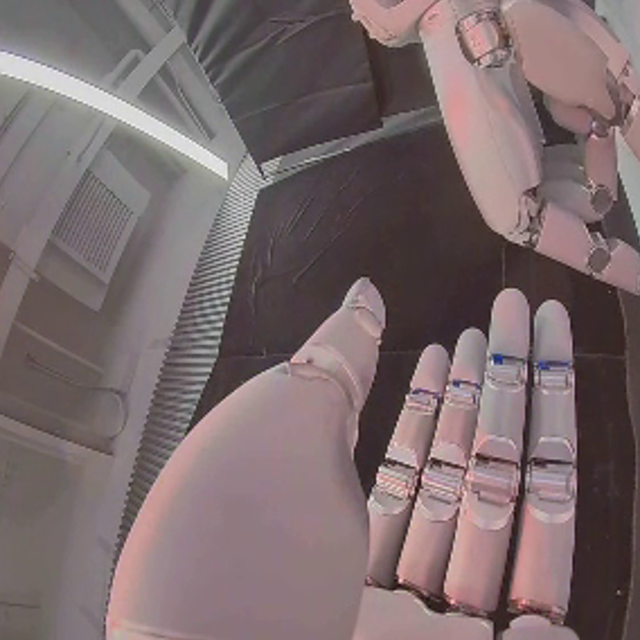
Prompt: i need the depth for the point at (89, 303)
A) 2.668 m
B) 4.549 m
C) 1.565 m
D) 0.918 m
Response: C) 1.565 m

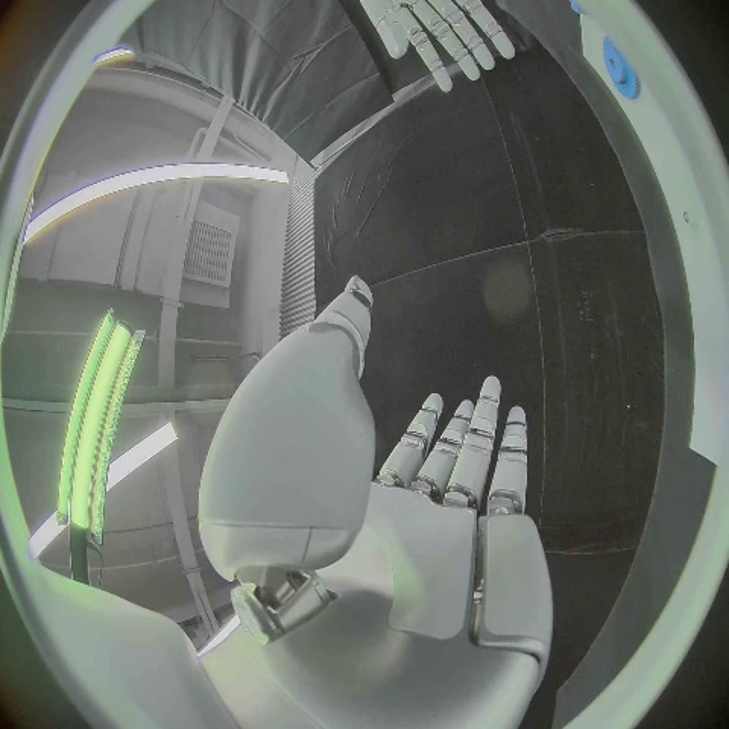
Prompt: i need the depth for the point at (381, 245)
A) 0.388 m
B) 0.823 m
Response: B) 0.823 m

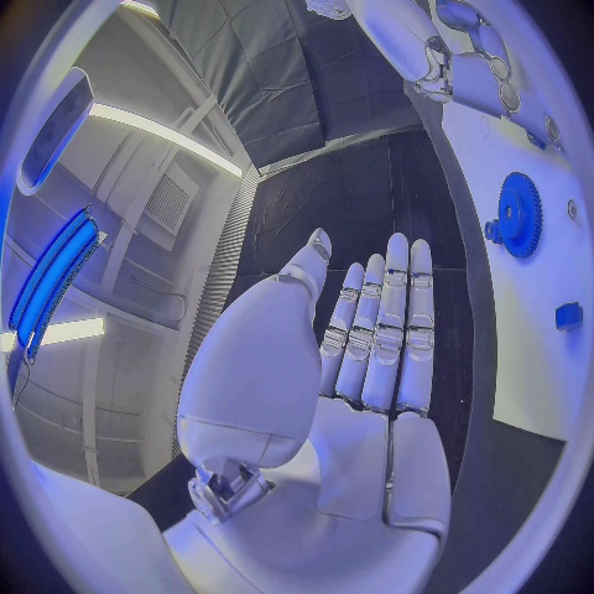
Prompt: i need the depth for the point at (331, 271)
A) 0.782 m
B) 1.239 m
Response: A) 0.782 m

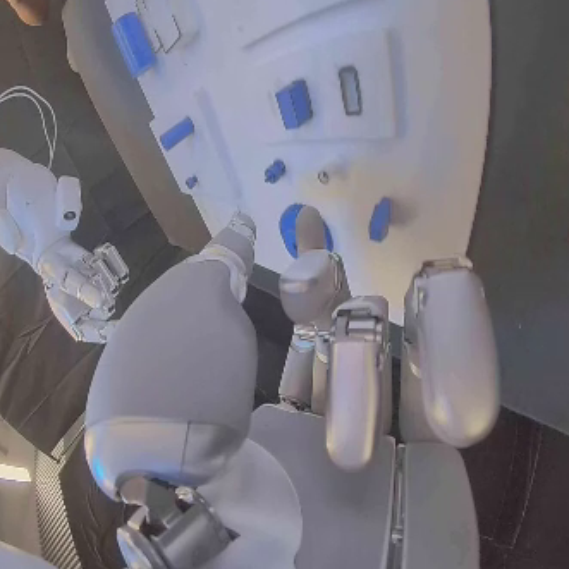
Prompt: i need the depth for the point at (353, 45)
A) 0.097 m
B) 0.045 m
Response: A) 0.097 m

